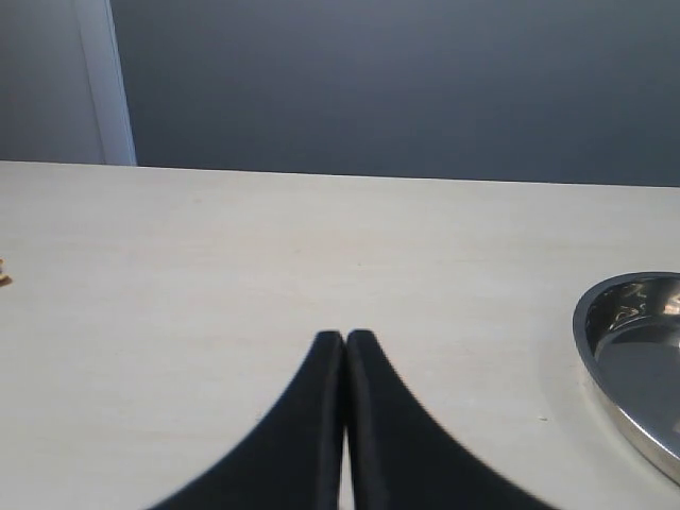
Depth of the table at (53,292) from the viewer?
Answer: about 46 cm
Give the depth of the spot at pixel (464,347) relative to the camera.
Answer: about 41 cm
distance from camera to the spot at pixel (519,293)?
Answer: about 48 cm
